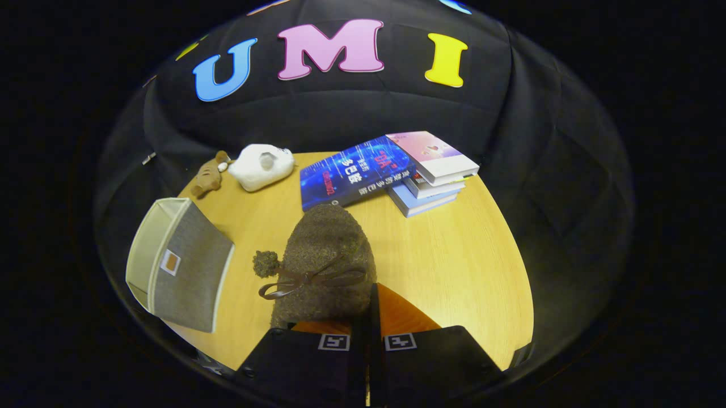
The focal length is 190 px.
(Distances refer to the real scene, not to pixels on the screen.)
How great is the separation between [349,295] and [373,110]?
667 mm

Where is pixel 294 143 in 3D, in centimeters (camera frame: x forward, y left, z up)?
(66.3, 29.5, 31.1)

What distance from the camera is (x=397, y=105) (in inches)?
22.09

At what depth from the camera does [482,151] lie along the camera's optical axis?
28.65 inches

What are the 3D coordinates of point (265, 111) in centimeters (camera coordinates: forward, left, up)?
(52.7, 38.7, 43.3)

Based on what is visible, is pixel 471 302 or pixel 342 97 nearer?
pixel 471 302

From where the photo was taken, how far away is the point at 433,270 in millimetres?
310

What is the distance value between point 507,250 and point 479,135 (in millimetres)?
625

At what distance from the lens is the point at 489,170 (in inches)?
29.72

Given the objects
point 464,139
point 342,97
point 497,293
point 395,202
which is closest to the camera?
point 497,293

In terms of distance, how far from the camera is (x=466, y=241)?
0.351m

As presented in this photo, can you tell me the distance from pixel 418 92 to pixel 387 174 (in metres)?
0.445

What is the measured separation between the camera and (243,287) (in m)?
0.280

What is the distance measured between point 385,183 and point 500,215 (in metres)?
0.315

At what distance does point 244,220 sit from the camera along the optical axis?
0.403m

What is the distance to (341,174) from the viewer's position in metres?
0.420

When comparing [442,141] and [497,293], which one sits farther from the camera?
[442,141]

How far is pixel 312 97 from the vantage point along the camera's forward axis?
0.512 m

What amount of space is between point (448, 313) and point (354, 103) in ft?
2.372

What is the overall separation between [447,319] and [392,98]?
72.9cm

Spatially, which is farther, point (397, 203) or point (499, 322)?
point (397, 203)

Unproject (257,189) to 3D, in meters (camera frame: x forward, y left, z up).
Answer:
(0.478, 0.327, 0.073)

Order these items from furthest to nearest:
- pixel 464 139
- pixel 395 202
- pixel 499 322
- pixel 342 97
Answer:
pixel 464 139, pixel 342 97, pixel 395 202, pixel 499 322
